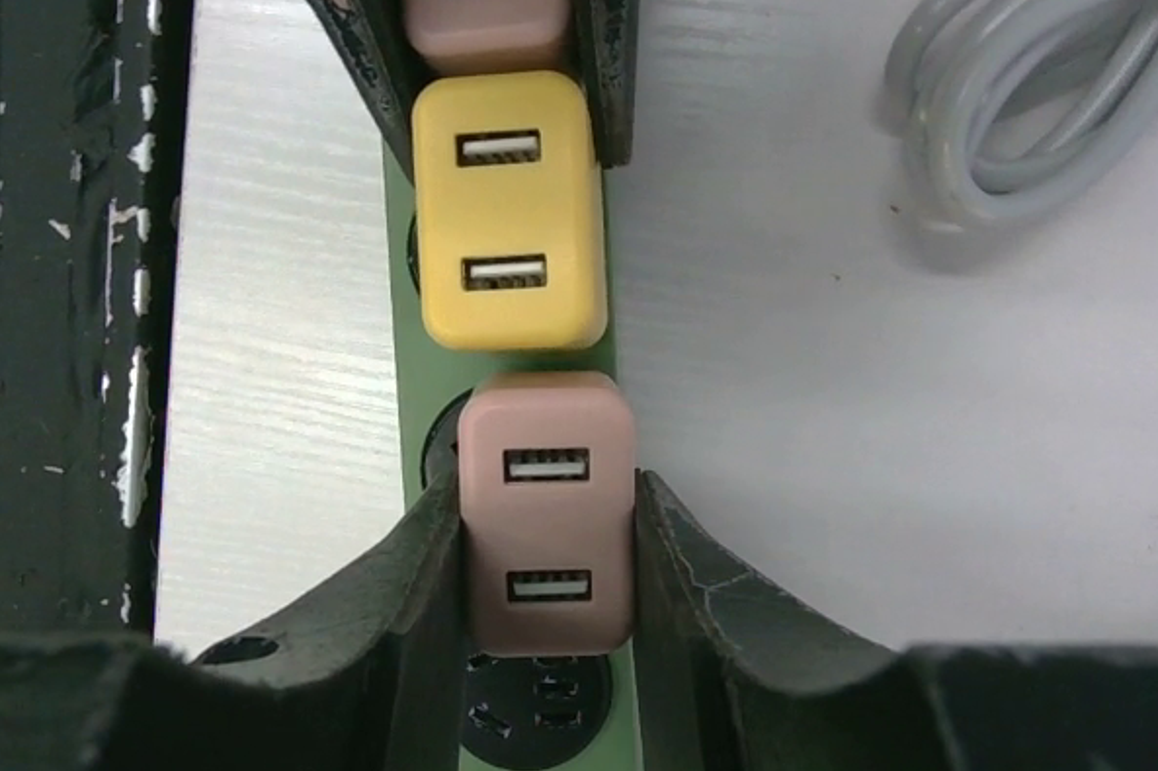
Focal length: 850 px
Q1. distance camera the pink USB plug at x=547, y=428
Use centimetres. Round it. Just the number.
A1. 12

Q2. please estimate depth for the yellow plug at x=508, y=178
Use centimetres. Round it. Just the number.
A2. 12

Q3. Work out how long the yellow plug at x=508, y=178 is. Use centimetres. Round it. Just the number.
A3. 4

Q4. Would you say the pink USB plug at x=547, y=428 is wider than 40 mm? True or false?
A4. false

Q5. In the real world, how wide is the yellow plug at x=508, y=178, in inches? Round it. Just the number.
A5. 1

